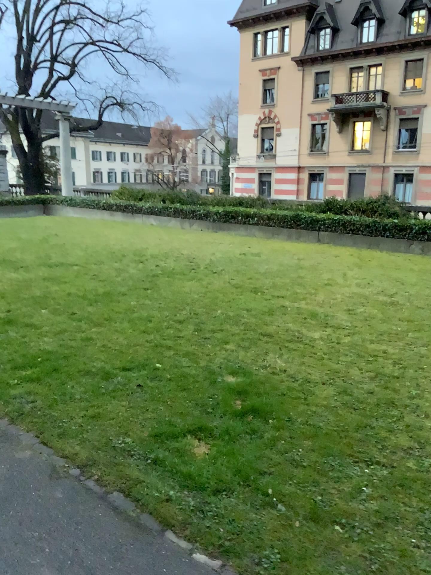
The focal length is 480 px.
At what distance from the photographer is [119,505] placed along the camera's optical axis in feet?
7.33

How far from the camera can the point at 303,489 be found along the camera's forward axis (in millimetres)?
2338

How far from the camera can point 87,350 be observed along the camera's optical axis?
4160 millimetres

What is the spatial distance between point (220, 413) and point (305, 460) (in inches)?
27.0

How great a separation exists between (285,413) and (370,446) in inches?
22.6

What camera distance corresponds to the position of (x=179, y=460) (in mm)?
2568

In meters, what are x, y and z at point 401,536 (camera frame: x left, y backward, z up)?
(-0.78, -2.00, -1.07)

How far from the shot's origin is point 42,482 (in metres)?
2.40

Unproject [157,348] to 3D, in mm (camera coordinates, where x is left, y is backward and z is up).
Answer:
(510, -4238, -594)

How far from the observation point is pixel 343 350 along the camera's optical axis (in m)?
4.16

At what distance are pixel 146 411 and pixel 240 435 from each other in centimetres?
68

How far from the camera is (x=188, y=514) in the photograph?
7.11ft

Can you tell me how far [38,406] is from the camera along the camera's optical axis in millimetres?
3188

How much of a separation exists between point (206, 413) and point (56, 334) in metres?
2.08

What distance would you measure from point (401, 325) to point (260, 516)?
10.7 feet

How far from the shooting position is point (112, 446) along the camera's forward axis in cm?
270

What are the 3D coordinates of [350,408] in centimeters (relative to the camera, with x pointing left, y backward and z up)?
(-89, -313, -83)
